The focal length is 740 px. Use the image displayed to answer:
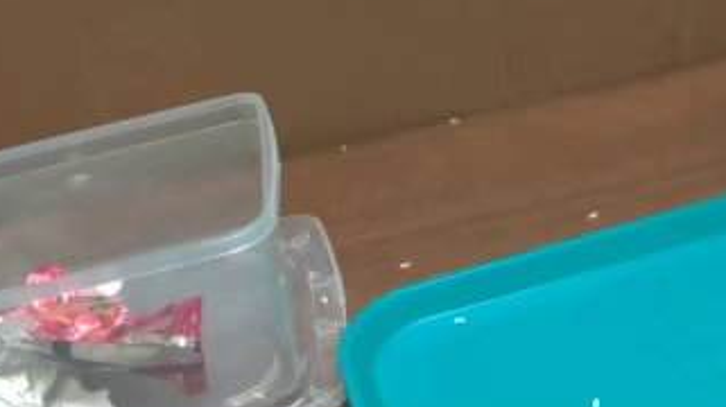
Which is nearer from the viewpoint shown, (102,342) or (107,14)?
(102,342)

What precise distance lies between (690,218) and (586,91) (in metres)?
0.231

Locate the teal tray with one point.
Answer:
(709, 362)

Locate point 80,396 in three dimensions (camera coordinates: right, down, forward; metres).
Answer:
(-0.132, 0.090, 0.336)

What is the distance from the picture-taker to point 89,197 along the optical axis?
452mm

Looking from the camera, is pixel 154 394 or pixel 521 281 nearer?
pixel 154 394

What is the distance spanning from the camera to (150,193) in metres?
0.454

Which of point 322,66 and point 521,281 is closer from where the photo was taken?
point 521,281

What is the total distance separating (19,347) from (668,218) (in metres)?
0.334

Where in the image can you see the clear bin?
(78, 184)

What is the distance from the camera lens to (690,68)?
60.9 centimetres

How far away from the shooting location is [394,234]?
0.475 metres

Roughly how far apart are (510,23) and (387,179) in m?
0.170

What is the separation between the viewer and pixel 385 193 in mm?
528

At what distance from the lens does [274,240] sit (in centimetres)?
30.6

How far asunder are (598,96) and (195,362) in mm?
407

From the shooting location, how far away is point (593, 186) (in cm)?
48.0

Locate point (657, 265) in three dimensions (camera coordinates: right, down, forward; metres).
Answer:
(0.156, 0.033, 0.390)

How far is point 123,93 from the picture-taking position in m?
0.594
